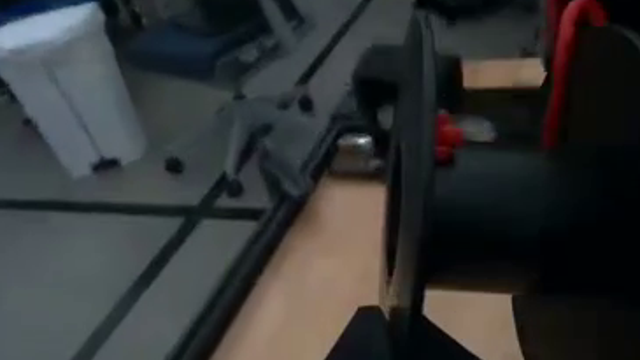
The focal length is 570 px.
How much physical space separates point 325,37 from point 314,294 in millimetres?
2832

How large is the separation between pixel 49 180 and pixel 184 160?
63.2cm

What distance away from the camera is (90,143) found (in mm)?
2399

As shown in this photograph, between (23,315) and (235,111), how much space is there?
3.342ft

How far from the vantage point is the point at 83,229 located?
210.3 centimetres

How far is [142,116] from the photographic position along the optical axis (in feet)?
9.226

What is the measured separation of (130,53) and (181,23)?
0.215 metres

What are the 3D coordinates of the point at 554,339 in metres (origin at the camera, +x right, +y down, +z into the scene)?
(0.052, 0.035, 0.121)

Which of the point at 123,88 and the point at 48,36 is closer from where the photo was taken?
the point at 48,36

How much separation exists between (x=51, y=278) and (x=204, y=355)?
5.604 ft

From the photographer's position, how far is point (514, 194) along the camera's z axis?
0.371 ft

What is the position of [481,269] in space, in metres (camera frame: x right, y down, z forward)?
(0.034, 0.019, 0.117)

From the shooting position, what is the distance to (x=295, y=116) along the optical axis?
223.2 cm

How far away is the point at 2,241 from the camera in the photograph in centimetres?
217.1

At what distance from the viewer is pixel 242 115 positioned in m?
2.210

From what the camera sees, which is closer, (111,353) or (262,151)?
(262,151)

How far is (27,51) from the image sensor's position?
2.121m

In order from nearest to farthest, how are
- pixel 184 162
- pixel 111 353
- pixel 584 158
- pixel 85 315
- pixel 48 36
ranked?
pixel 584 158
pixel 111 353
pixel 85 315
pixel 48 36
pixel 184 162

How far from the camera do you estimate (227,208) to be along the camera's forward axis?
6.507 ft

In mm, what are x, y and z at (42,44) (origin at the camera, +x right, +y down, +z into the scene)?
(-982, -474, 2113)

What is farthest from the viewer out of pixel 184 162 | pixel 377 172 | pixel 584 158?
pixel 184 162

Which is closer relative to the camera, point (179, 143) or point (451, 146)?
point (451, 146)

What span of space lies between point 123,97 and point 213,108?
448 millimetres
